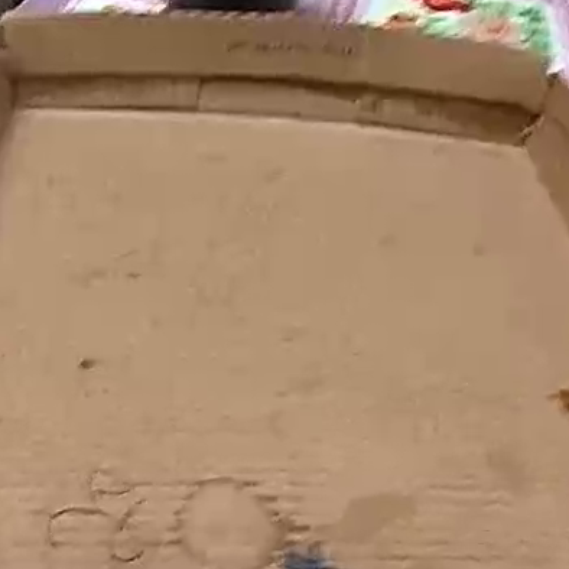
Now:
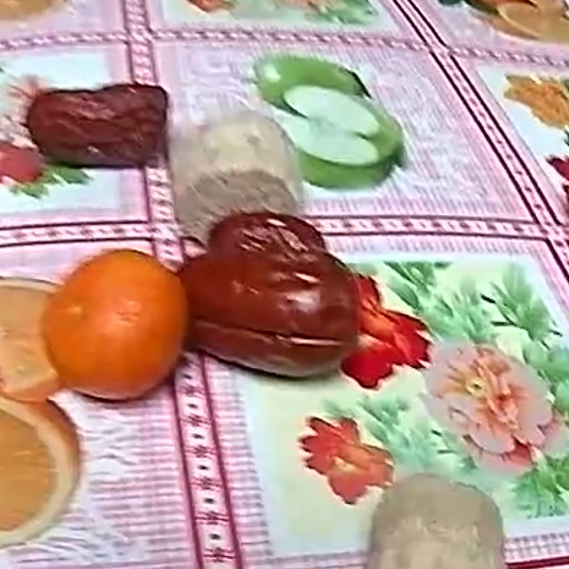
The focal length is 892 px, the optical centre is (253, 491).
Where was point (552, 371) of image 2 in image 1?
out of view
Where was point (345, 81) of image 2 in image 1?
out of view
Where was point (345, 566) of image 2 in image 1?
out of view
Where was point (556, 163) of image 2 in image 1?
out of view
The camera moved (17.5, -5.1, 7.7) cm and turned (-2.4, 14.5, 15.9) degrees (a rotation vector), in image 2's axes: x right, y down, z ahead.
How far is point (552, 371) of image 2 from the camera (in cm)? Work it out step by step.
Same point in image 1: out of view, so can't triangulate
Estimated depth ≈ 23.0 cm
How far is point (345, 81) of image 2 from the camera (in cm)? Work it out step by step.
Same point in image 1: out of view, so can't triangulate
Estimated depth ≈ 30.8 cm
